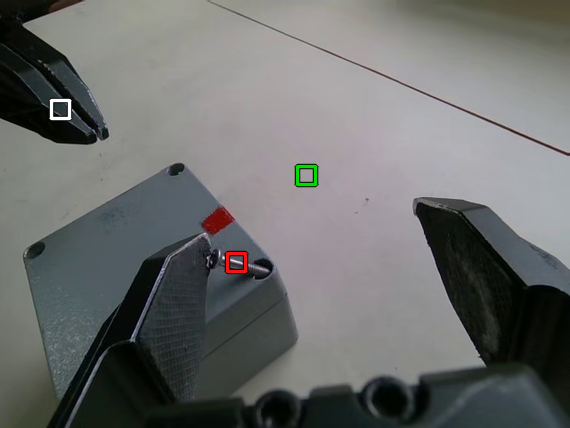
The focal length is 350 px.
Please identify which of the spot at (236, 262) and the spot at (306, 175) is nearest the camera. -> the spot at (236, 262)
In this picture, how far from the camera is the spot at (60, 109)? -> 11.4 centimetres
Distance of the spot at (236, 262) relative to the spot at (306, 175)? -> 10.2 centimetres
